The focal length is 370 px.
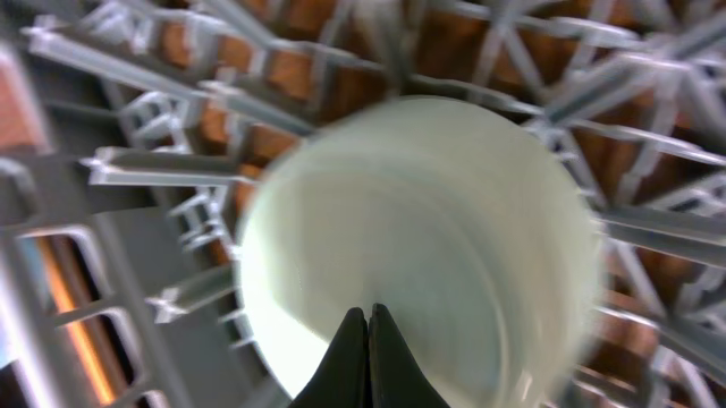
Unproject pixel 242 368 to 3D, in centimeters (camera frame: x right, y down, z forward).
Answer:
(-6.5, 9.3, 20.4)

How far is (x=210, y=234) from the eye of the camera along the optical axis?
20.2 cm

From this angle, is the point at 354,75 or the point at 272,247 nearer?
the point at 272,247

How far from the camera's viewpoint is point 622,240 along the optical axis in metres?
0.147

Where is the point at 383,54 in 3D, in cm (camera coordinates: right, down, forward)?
(0.9, -5.5, 13.6)

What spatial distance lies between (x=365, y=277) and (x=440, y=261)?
2.2cm

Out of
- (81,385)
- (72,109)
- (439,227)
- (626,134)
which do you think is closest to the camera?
(439,227)

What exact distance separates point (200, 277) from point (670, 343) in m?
0.195

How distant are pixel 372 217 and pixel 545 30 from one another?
125mm

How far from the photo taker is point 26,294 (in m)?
0.132

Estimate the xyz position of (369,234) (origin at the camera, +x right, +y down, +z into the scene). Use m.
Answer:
(0.003, 0.009, 0.107)

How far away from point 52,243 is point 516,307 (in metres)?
0.289

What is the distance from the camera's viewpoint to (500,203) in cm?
10.4

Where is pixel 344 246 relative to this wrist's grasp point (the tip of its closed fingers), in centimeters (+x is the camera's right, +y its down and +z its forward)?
(-0.4, -2.2, 1.4)

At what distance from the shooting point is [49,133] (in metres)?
0.170

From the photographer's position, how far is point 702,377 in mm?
155

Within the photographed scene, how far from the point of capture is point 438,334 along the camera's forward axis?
0.099 metres

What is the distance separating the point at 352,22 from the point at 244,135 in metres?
0.081

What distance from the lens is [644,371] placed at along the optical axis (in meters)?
0.167

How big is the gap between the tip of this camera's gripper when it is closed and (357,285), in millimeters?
16

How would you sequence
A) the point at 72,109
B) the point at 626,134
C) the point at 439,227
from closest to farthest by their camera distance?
1. the point at 439,227
2. the point at 626,134
3. the point at 72,109

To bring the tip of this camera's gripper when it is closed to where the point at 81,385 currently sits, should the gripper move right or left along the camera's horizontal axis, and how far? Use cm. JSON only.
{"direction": "left", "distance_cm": 10.3}

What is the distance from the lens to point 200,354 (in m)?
0.185

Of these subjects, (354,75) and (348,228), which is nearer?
(348,228)

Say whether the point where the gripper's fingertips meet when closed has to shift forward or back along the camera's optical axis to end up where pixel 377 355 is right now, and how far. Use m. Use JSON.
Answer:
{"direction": "back", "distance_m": 0.028}

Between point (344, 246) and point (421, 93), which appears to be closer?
point (344, 246)

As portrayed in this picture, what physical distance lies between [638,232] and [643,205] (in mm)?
33
